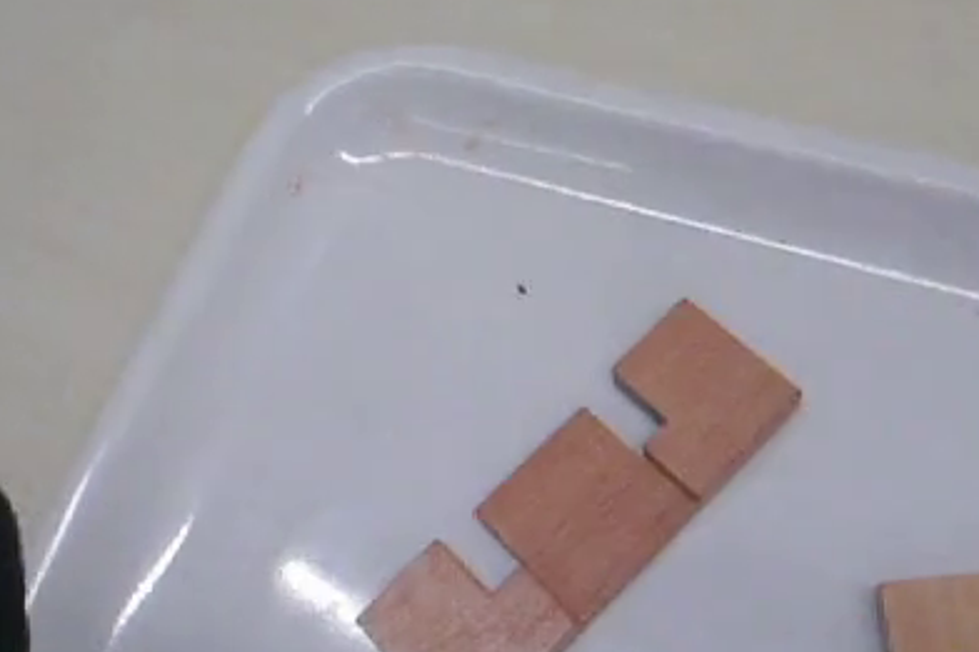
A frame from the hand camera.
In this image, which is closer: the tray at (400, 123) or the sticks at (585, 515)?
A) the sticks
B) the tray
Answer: A
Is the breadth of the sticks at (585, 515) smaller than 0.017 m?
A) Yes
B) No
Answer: B
